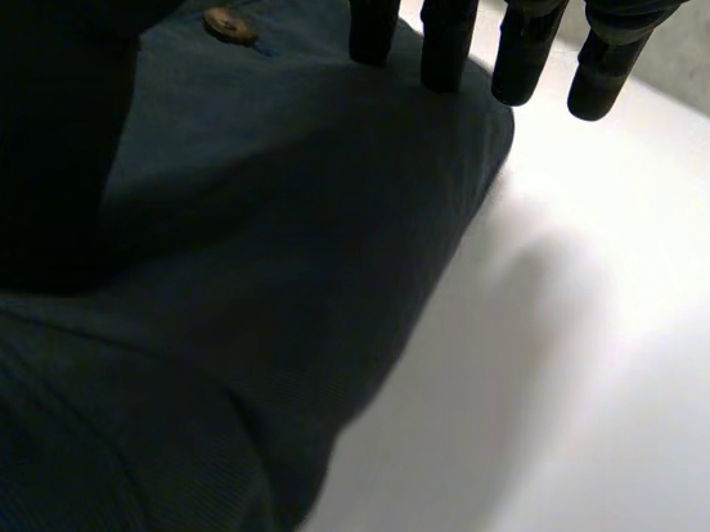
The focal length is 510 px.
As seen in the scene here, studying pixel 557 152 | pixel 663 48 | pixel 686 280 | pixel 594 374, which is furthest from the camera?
pixel 663 48

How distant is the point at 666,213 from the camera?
0.908 ft

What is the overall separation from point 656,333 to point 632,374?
0.032 m

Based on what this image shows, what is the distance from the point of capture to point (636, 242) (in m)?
0.243

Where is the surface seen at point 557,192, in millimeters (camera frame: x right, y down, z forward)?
(104, -38, 260)

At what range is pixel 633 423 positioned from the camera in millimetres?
157

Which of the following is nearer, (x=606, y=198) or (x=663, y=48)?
(x=606, y=198)

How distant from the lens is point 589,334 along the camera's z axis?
0.183 meters

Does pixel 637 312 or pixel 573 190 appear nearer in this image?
pixel 637 312

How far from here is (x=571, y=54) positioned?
0.501 metres

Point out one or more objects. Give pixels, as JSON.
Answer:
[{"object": "small brown button", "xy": [220, 22]}]

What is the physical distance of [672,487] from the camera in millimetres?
144

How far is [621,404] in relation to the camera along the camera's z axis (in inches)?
6.40

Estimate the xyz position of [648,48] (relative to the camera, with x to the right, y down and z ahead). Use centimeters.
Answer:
(28.2, -20.9, 48.5)

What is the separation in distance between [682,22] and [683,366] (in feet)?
1.373

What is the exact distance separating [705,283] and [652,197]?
0.074 metres

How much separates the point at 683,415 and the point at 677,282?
83 millimetres

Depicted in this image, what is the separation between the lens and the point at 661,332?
0.643ft
